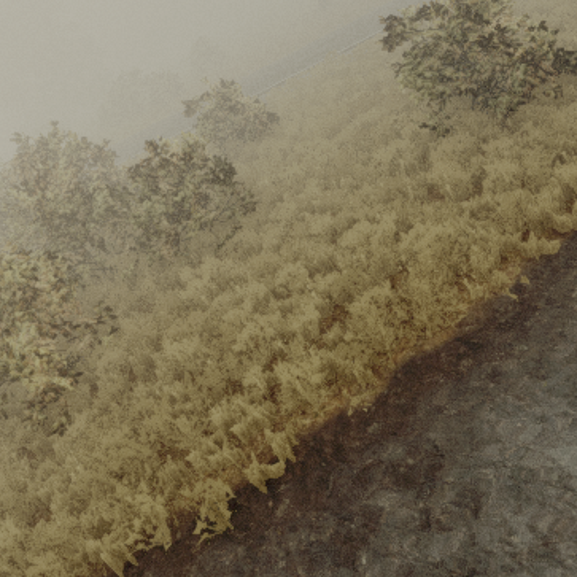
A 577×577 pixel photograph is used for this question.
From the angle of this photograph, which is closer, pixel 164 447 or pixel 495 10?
pixel 164 447

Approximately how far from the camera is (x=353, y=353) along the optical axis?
20.5 ft

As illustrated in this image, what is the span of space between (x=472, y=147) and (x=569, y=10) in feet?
21.3

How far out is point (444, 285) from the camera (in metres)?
6.80

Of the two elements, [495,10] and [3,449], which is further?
[495,10]

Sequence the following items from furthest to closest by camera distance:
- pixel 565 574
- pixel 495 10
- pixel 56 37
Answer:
pixel 56 37, pixel 495 10, pixel 565 574

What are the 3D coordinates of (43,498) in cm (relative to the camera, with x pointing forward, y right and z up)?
(660, -318, -267)

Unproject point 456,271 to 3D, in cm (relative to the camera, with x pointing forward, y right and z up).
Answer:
(734, 223, 30)

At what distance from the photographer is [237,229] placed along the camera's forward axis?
34.5 feet

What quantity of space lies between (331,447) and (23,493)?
3.92 meters

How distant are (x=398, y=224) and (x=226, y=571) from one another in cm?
550

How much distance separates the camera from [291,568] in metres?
4.98

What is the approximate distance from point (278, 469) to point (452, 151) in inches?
255

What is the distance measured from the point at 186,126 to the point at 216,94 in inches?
375

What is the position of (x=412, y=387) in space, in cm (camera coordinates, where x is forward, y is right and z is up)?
(606, 131, -103)

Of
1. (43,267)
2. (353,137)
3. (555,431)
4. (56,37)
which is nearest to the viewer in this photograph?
(555,431)

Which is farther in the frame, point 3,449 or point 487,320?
point 3,449

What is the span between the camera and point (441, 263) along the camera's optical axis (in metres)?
6.82

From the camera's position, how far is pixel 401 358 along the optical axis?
21.2 feet

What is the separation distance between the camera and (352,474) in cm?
550

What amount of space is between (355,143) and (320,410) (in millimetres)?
7719

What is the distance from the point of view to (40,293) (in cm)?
838
